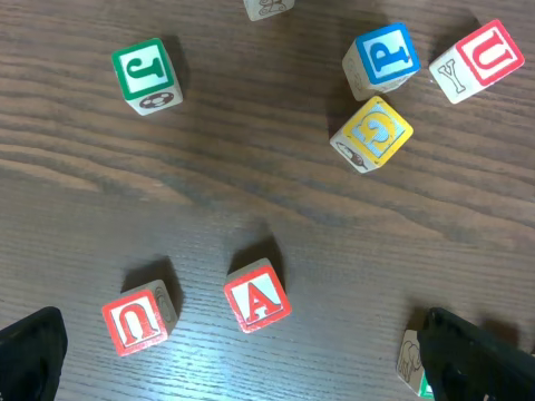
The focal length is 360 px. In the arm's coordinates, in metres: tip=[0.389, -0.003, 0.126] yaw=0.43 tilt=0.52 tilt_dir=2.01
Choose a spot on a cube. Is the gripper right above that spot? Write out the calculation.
Cube: at (259, 300)
Going straight down, the gripper lands at: (236, 273)
Gap right in the image ≈ 0.013 m
Gap up in the image ≈ -0.015 m
Image right, in the arm's axes = (cos(yaw), sin(yaw)) = (cos(0.43), sin(0.43)) = (0.909, 0.417)
Image up, in the arm's axes = (-sin(yaw), cos(yaw)) = (-0.417, 0.909)
Move = gap right · image right + gap up · image up = 0.013 · (0.909, 0.417) + (-0.015) · (-0.417, 0.909) = (0.018, -0.008) m
Goal = tip + move = (0.389, -0.003) + (0.018, -0.008) = (0.407, -0.011) m
Length of the move = √(0.018² + (-0.008)²) = 0.01970 m
Lined up (within 0.02 m)? 0.01970 < 0.02, so yes
